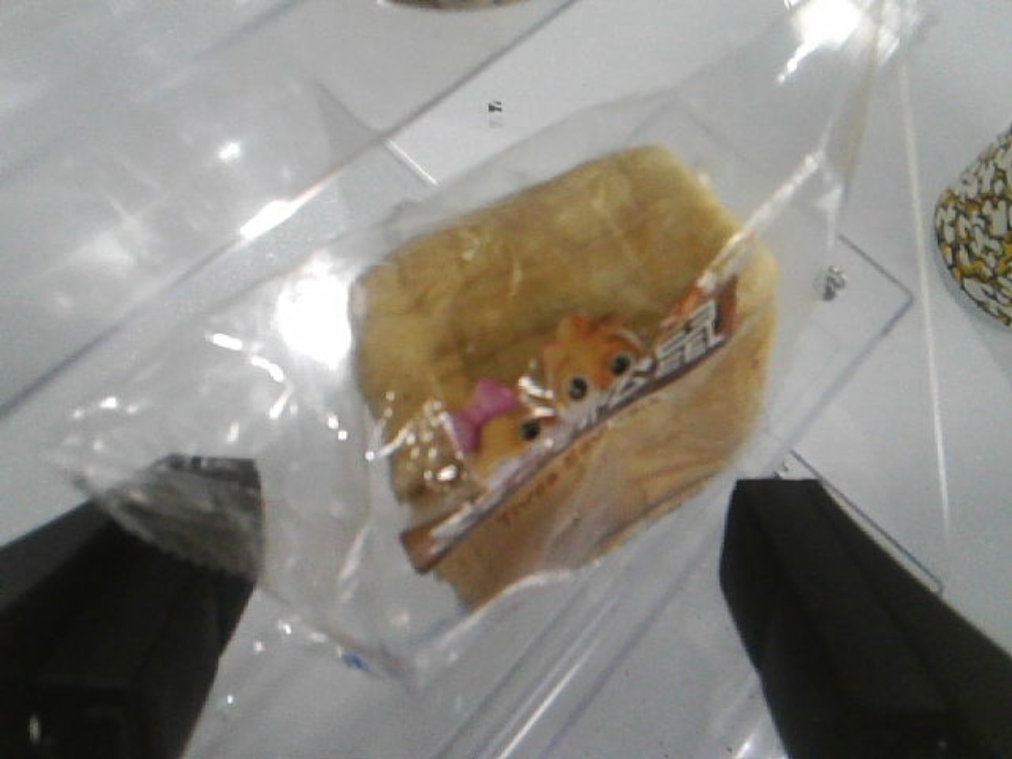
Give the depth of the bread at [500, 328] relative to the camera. About 15.2 cm from the camera.
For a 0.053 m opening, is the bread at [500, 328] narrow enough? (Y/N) N.
